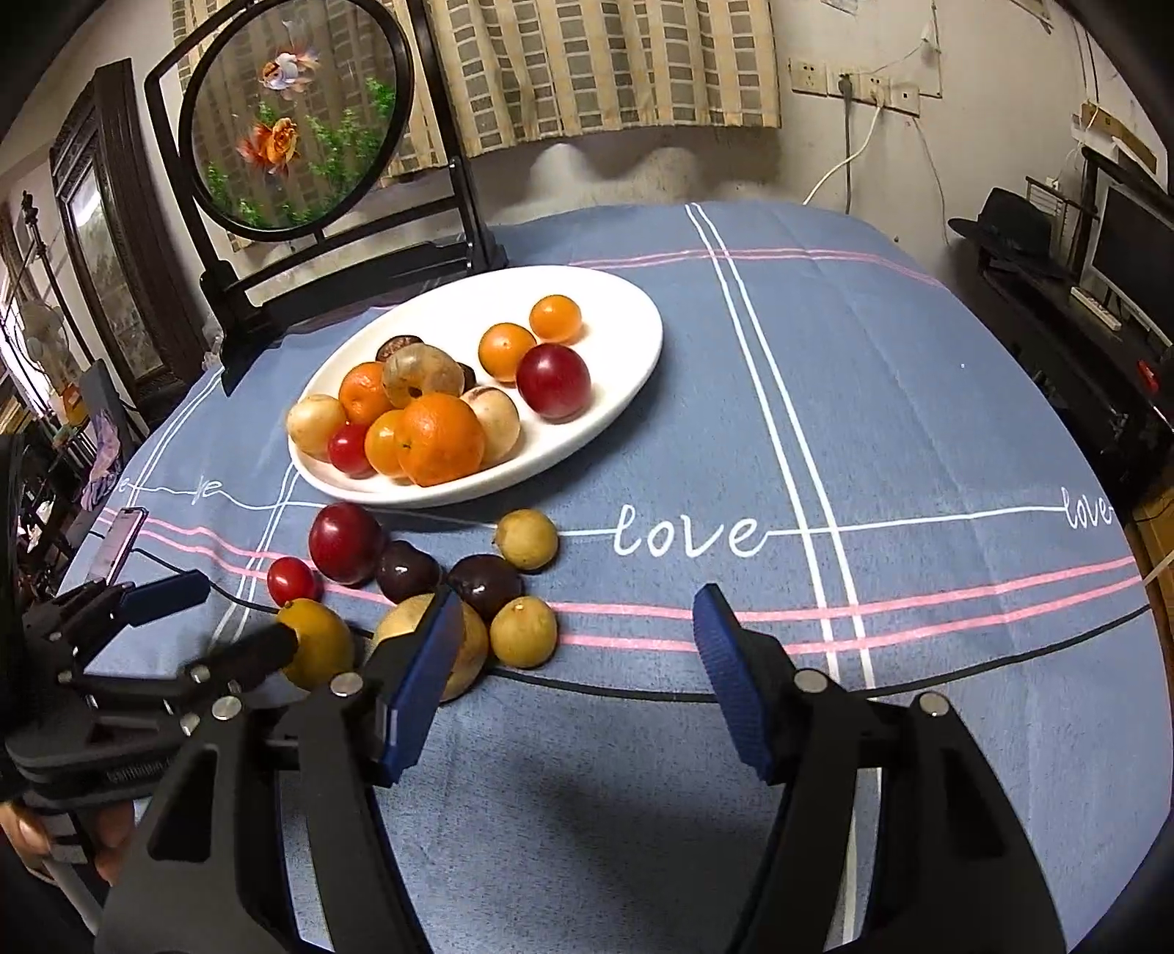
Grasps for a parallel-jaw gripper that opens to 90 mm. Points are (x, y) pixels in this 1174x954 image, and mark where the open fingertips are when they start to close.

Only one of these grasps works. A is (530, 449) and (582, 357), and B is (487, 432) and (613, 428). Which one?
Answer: A

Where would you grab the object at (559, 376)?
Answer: [[504, 396], [620, 393]]

